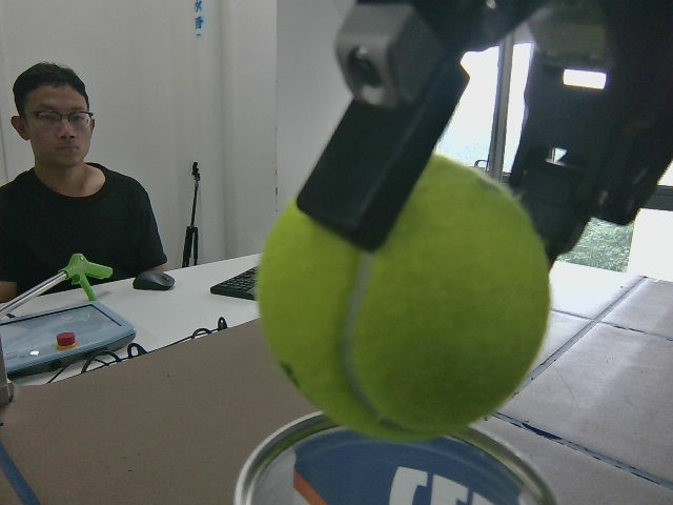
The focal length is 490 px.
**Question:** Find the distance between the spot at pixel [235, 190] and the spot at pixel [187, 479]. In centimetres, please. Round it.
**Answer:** Approximately 231 centimetres.

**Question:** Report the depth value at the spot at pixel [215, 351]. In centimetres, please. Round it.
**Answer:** It's 68 centimetres away.

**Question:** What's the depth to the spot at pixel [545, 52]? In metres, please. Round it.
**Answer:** Roughly 0.16 metres.

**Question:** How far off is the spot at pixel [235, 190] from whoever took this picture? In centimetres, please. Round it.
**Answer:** 263 centimetres from the camera.

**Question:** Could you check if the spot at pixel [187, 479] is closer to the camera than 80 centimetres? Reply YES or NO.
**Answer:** YES.

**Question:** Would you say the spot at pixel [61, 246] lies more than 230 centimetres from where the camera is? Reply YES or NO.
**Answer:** NO.

